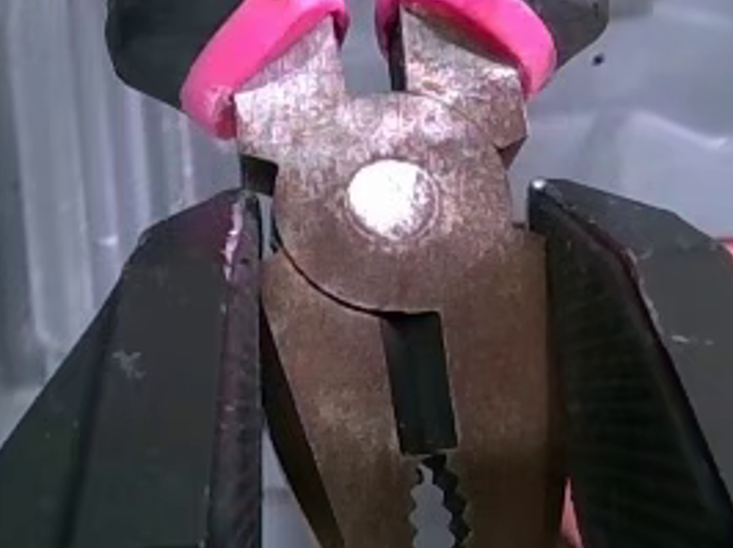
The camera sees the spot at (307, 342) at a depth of 9.2 cm.
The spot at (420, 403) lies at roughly 9.2 cm from the camera.
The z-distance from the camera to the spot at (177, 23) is 9.4 cm.
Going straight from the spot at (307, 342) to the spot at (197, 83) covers 2.5 cm.
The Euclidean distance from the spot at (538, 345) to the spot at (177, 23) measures 4.2 cm.
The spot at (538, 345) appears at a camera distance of 9.2 cm.
